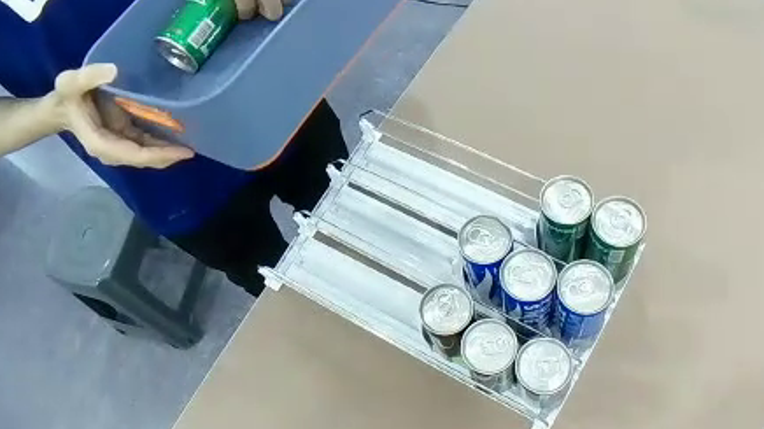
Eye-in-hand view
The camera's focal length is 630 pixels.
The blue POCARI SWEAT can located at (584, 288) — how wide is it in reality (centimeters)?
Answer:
I'd put it at 4.8 centimeters.
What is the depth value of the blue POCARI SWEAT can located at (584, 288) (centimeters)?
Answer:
I'd say 54.6 centimeters.
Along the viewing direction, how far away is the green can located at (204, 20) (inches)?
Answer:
About 19.6 inches.
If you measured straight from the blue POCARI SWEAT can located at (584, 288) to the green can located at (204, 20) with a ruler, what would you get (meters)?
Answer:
0.413 meters or so.
